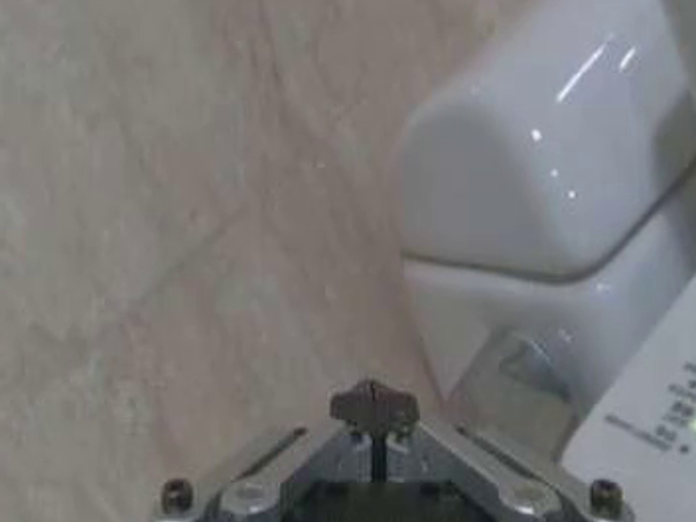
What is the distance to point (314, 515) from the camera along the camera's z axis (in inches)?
4.98

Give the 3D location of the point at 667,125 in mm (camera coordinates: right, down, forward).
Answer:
(131, -42, 260)

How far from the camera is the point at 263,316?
37.7cm

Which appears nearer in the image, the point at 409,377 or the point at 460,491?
the point at 460,491

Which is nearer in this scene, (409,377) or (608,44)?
(608,44)

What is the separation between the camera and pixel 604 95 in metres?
0.257

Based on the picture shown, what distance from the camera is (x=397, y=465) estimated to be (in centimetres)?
15.7

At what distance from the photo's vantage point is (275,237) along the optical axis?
38.1 centimetres

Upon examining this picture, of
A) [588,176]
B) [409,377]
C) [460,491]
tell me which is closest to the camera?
[460,491]

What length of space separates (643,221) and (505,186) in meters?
0.055

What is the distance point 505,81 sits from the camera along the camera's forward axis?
0.267 m

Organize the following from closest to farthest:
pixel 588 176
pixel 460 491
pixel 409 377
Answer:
pixel 460 491, pixel 588 176, pixel 409 377

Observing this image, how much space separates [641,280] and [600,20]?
3.30 inches

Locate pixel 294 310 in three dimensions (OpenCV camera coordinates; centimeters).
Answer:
(-3.2, 2.2, 38.6)

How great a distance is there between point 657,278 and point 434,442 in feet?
0.484

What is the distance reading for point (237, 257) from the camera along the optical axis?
1.231 ft

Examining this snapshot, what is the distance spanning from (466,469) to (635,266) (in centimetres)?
14.9

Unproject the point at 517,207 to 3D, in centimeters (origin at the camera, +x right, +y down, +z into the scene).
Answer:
(7.1, -1.7, 26.9)

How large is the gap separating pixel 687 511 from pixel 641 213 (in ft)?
0.352

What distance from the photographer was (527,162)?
0.257 metres

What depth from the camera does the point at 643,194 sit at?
0.256 m

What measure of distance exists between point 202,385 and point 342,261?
99mm
